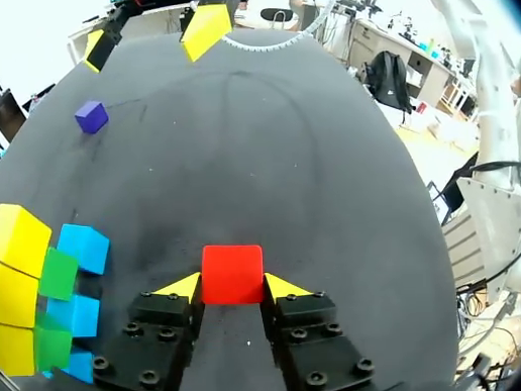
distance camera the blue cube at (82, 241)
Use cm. 12.1 cm
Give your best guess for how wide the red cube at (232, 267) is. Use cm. 3.1 cm
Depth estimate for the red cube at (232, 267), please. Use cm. 10.5 cm
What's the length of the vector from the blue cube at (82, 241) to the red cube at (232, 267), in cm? 10.8 cm
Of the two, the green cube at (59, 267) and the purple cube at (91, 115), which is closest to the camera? the green cube
